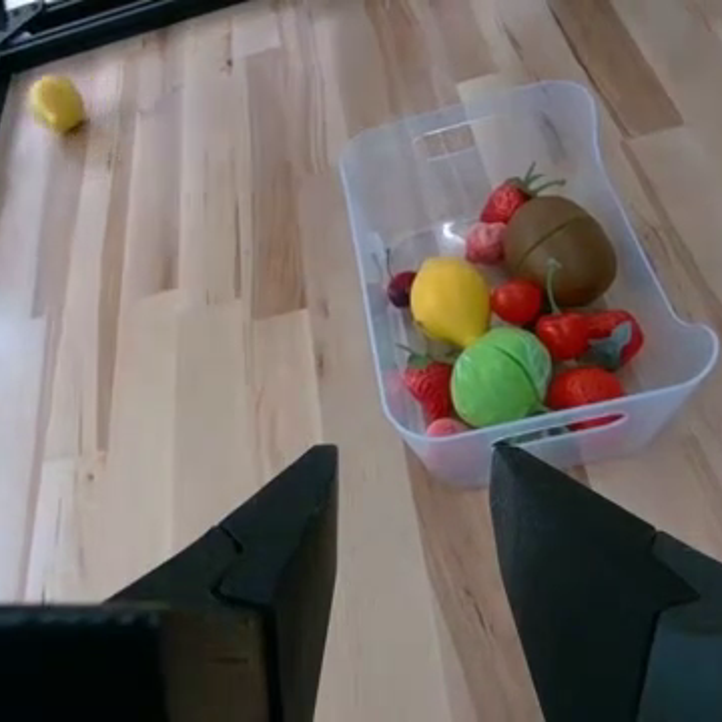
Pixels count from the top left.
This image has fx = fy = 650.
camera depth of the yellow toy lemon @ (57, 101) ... 21.5 inches
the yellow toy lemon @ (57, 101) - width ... 1.7 inches
